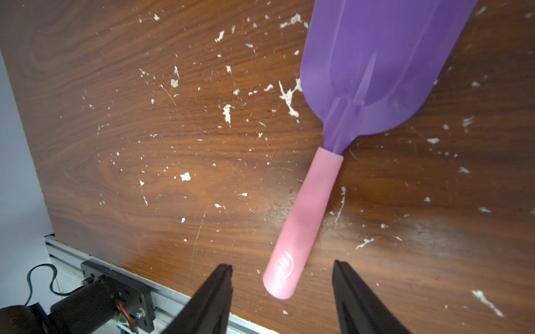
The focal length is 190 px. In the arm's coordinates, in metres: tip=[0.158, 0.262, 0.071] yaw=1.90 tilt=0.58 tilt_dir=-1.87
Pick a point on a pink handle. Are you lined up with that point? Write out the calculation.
Pink handle: at (294, 245)
Spot straight below the gripper: (307, 242)
Error right in the image ~ -0.009 m
Error up in the image ~ -0.003 m
Image right, in the arm's axes = (cos(yaw), sin(yaw)) = (cos(1.90), sin(1.90)) = (-0.323, 0.946)
Image up, in the arm's axes = (-sin(yaw), cos(yaw)) = (-0.946, -0.323)
Move = error right * image right + error up * image up = -0.009 * (-0.323, 0.946) + (-0.003) * (-0.946, -0.323) = (0.006, -0.008) m
Goal = tip + move = (0.158, 0.262) + (0.006, -0.008) = (0.164, 0.254) m
Length of the move = sqrt(0.006**2 + (-0.008)**2) = 0.010 m
Lined up (within 0.02 m)? 0.010 < 0.02, so yes
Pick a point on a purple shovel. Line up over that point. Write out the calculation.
Purple shovel: at (377, 46)
Spot straight below the gripper: (307, 242)
Error right in the image ~ 0.033 m
Error up in the image ~ 0.112 m
Image right, in the arm's axes = (cos(yaw), sin(yaw)) = (cos(1.90), sin(1.90)) = (-0.323, 0.946)
Image up, in the arm's axes = (-sin(yaw), cos(yaw)) = (-0.946, -0.323)
Move = error right * image right + error up * image up = 0.033 * (-0.323, 0.946) + 0.112 * (-0.946, -0.323) = (-0.117, -0.005) m
Goal = tip + move = (0.158, 0.262) + (-0.117, -0.005) = (0.041, 0.257) m
Length of the move = sqrt((-0.117)**2 + (-0.005)**2) = 0.117 m
Already lined up (within 0.02 m)? 0.117 >= 0.02, so no
